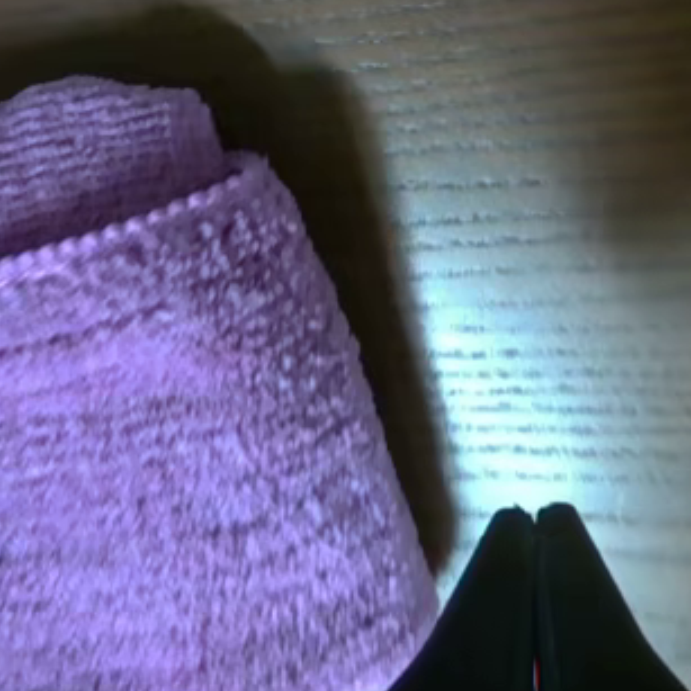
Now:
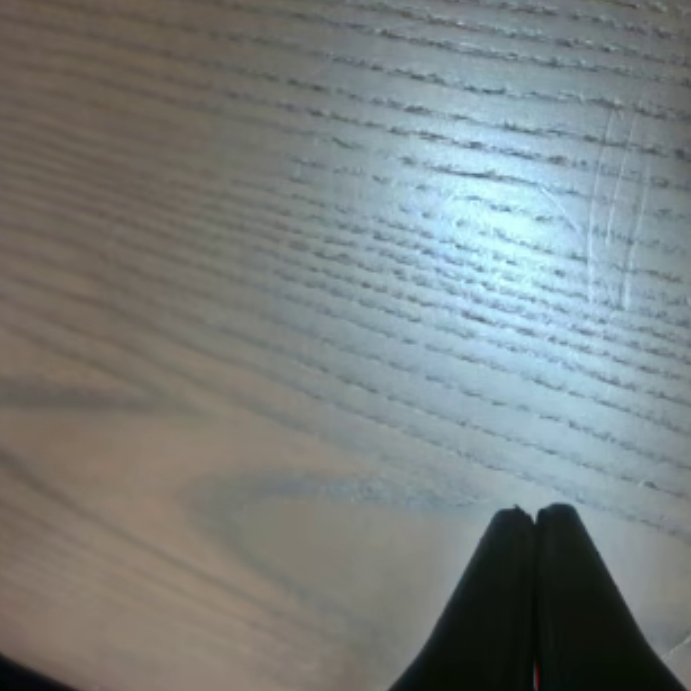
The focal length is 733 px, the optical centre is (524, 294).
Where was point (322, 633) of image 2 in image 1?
out of view
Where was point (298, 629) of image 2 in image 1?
out of view
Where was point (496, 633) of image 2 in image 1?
on the gripper
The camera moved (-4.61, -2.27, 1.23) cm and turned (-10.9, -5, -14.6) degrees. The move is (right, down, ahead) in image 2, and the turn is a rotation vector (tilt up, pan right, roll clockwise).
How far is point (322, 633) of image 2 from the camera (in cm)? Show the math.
Same point in image 1: out of view, so can't triangulate
Depth by eye ≈ 22.2 cm
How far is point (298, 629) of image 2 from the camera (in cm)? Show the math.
Same point in image 1: out of view, so can't triangulate
Depth by eye ≈ 22.7 cm
